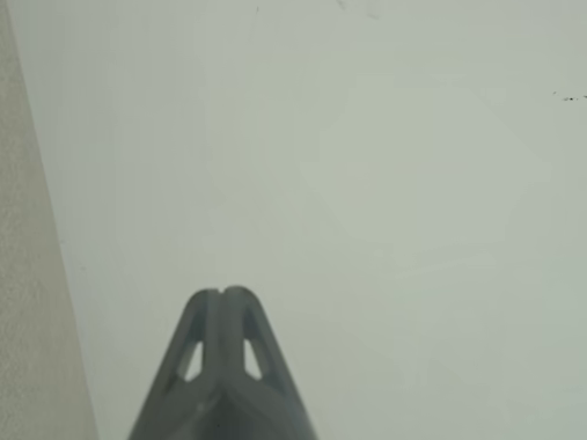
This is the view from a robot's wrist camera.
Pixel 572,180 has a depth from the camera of 58 cm.
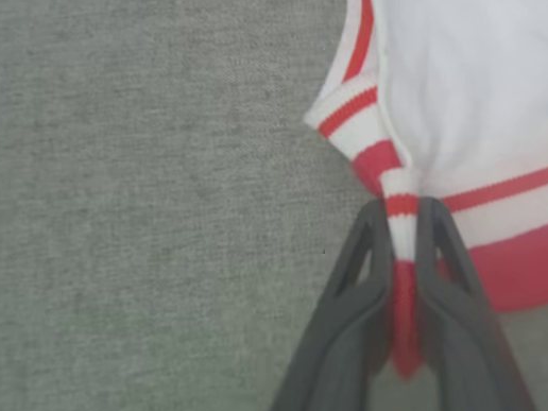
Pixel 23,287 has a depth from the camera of 16 cm.
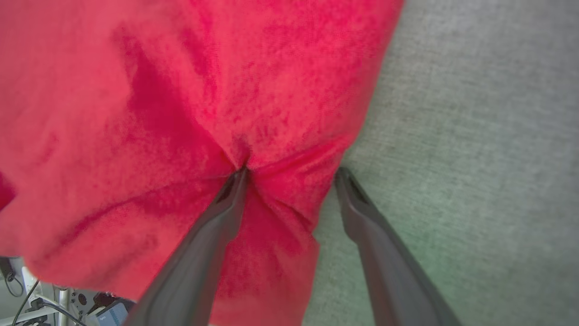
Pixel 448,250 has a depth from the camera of 8 cm.
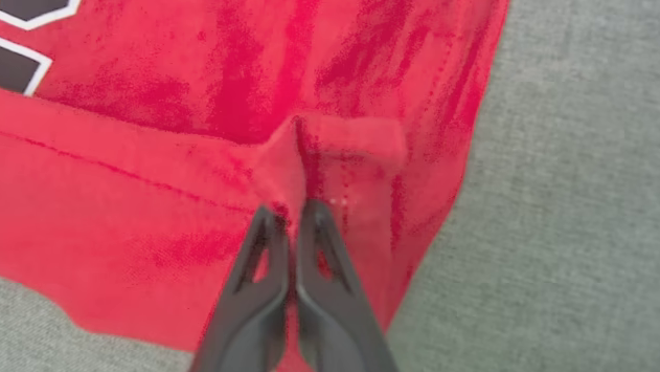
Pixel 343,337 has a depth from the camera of 7 cm.
